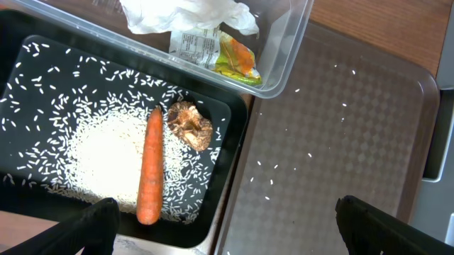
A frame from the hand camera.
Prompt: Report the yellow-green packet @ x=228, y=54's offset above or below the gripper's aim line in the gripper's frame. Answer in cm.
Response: up 3.2

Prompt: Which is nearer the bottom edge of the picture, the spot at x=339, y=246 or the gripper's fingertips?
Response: the spot at x=339, y=246

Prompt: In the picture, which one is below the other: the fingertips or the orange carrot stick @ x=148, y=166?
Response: the fingertips

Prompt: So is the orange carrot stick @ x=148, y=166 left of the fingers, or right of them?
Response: left

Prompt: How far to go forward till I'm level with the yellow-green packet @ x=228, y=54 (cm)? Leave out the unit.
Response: 19.6

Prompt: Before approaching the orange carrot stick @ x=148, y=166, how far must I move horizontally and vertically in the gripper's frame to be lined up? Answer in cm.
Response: left 9.1; down 8.3

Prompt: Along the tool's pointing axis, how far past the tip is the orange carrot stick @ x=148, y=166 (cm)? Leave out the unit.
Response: 14.5

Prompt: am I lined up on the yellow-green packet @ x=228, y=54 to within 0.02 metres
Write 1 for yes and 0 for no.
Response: 0

